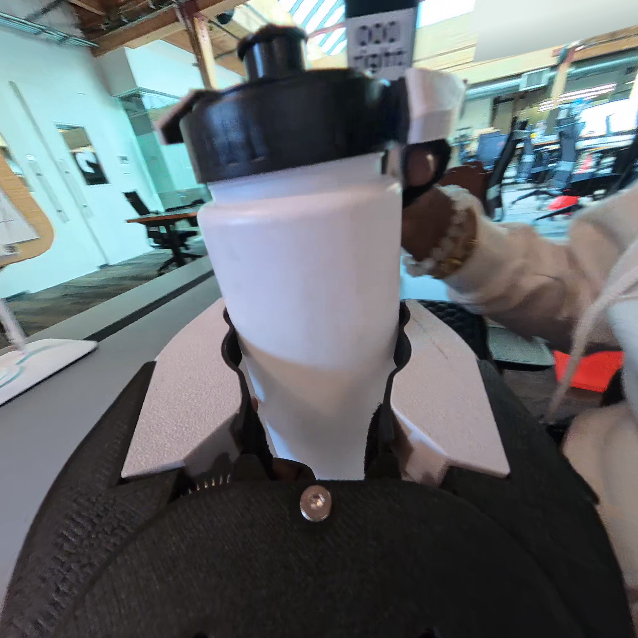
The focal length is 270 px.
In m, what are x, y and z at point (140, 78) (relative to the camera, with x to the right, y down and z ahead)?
(-2.816, -3.789, 4.212)

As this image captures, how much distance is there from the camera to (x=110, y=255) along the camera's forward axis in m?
4.438

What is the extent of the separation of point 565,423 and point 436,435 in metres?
0.247

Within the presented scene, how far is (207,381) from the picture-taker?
0.080 meters

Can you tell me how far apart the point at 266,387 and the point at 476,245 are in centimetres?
21.0

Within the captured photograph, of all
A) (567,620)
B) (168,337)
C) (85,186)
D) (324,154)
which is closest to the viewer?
(567,620)

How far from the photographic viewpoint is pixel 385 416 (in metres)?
0.074

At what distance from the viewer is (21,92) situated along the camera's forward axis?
3395mm

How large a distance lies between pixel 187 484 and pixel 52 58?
6.229 metres

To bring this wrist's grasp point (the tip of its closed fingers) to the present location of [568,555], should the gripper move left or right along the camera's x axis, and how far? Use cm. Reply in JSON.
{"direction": "right", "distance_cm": 4.4}

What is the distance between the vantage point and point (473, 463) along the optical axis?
0.059m

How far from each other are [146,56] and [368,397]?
6.552 m

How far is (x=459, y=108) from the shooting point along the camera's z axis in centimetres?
7.9

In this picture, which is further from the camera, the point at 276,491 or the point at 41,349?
the point at 41,349

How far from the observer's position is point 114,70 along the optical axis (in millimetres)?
4181

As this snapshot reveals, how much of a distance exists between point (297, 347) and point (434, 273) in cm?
19.3

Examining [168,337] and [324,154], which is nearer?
[324,154]

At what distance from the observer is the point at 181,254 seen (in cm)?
252.2

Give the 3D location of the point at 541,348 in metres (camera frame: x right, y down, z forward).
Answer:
(0.336, 0.044, 0.405)

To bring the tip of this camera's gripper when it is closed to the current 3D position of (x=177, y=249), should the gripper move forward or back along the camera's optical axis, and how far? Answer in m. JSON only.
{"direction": "forward", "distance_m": 2.333}

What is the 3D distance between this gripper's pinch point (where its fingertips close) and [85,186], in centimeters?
566.9

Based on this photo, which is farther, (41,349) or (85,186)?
(85,186)

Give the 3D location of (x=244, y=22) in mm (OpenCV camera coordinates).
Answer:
(-1234, -4922, 4447)

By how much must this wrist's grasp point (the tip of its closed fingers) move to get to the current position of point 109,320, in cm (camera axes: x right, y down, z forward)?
(-40.4, 1.3, 37.2)

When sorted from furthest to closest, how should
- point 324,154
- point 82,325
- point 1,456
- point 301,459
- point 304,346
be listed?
point 82,325
point 1,456
point 301,459
point 304,346
point 324,154

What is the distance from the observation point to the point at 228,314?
108 millimetres

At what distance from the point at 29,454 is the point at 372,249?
1.185 feet
